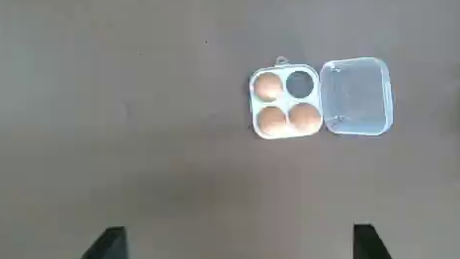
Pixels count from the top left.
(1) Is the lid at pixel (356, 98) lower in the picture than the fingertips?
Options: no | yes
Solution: no
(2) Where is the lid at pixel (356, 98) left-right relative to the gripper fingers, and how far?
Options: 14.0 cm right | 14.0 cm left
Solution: 14.0 cm right
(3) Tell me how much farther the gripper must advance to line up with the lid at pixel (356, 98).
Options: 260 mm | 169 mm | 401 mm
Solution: 401 mm
